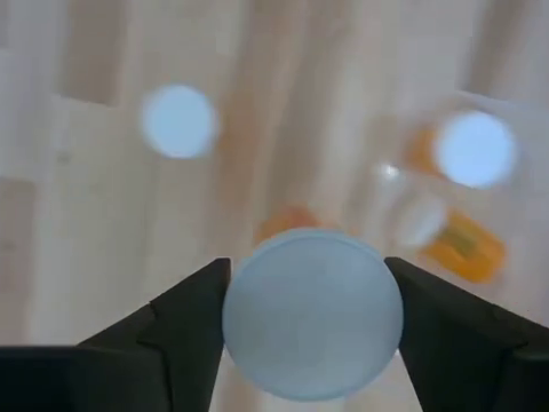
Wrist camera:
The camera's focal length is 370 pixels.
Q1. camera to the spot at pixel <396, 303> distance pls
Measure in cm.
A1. About 9.2 centimetres

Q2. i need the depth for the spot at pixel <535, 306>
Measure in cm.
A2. About 31.5 centimetres

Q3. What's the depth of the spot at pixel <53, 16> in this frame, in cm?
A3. About 28.3 centimetres

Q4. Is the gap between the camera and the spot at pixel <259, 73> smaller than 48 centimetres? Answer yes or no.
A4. Yes

